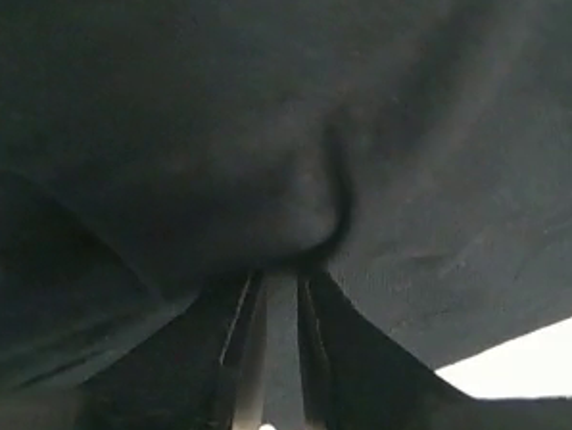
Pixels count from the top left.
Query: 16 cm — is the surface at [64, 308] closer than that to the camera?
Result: Yes
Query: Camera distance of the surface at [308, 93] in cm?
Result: 11.1 cm
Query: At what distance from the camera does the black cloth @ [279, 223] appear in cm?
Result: 12.8 cm
